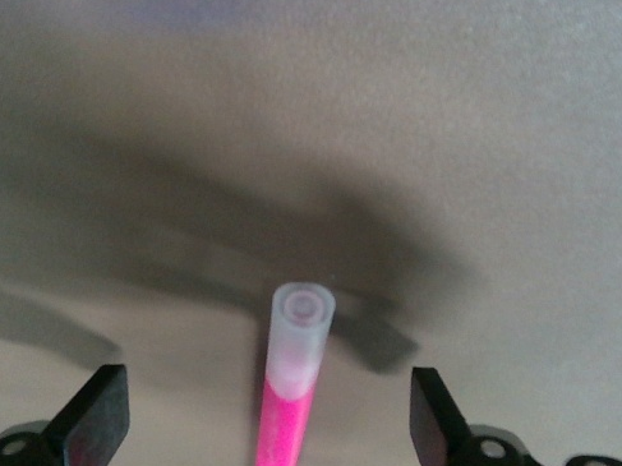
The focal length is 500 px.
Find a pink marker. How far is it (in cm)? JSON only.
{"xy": [303, 308], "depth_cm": 12.2}
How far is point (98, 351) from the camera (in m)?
0.15
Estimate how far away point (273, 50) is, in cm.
8.3
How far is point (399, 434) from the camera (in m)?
0.18
